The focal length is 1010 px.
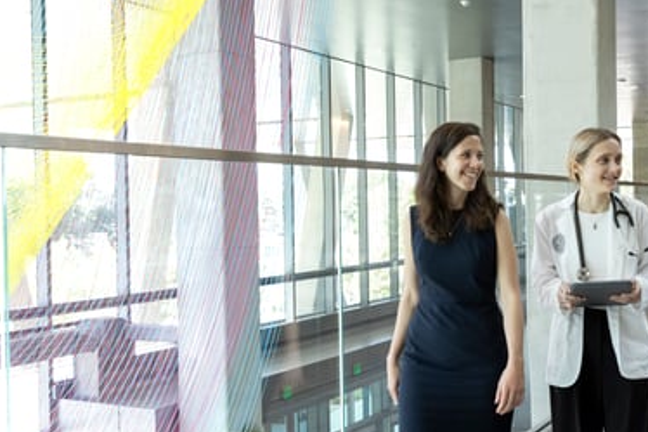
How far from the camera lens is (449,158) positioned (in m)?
3.19

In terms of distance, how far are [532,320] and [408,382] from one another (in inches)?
224

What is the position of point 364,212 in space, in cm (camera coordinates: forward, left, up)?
(487, -20, 2)

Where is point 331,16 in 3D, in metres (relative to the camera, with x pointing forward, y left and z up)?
(16.82, -0.13, 3.31)

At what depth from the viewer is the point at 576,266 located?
11.2 ft

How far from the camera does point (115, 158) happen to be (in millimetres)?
3146

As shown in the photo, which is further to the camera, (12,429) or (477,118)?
(477,118)

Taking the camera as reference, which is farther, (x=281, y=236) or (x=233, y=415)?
(x=281, y=236)

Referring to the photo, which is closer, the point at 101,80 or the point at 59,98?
the point at 101,80

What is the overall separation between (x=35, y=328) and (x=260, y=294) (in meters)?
2.26

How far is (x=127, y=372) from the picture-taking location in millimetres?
3444

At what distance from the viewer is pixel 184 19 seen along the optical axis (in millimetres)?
6458

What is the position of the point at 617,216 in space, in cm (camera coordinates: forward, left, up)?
(340, -99, 0)

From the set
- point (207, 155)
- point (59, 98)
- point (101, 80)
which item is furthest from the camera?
point (59, 98)

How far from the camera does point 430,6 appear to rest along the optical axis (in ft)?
52.2

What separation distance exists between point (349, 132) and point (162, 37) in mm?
17112

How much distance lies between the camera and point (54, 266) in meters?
2.97

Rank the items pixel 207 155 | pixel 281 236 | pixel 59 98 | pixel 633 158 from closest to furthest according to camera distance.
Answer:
pixel 207 155 → pixel 281 236 → pixel 59 98 → pixel 633 158

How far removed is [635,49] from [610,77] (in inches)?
438

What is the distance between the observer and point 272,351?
4352 millimetres

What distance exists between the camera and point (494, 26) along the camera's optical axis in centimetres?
1789

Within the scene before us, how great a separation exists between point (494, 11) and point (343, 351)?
1316 cm

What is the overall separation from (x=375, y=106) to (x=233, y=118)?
47.8 feet
